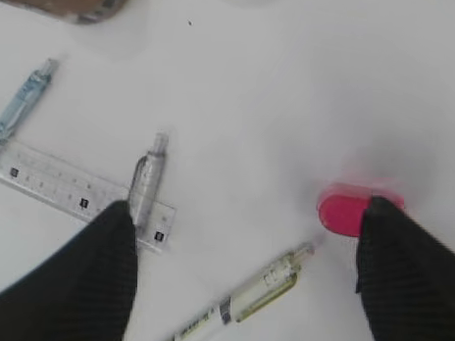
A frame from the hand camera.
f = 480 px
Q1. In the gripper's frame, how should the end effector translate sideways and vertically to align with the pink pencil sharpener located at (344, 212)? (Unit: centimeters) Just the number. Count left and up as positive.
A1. [-4.8, -6.2]

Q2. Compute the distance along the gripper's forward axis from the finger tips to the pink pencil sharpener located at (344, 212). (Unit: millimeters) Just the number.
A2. 84

